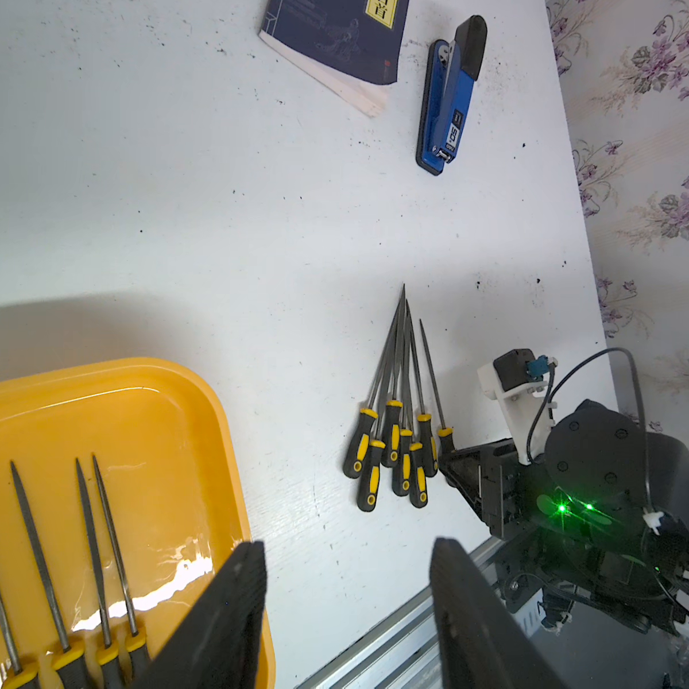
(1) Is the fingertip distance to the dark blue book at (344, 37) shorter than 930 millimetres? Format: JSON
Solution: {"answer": true}
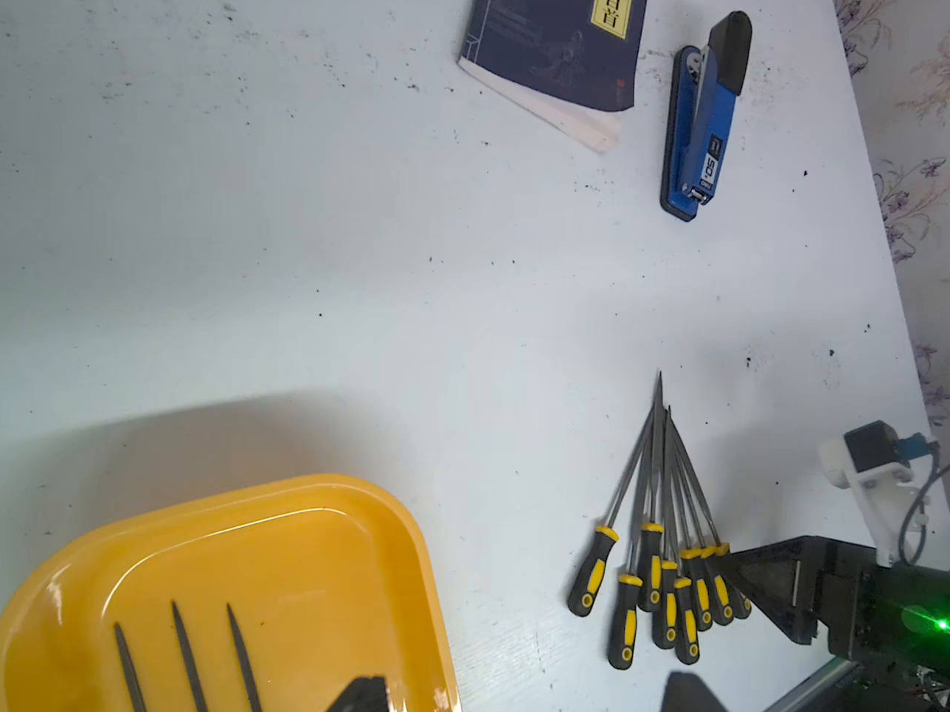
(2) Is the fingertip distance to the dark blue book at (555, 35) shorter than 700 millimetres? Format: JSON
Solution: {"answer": true}
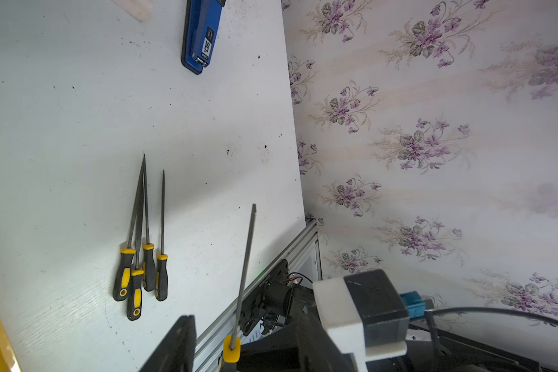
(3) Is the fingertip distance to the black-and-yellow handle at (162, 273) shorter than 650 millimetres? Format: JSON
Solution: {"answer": true}
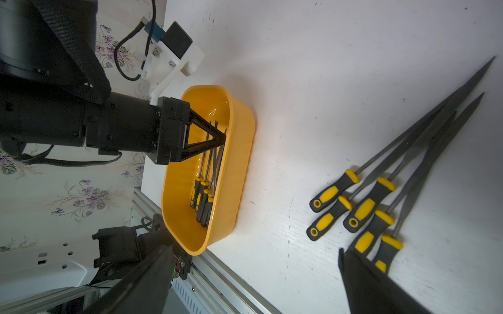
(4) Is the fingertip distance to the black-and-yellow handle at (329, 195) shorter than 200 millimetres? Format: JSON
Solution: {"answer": true}
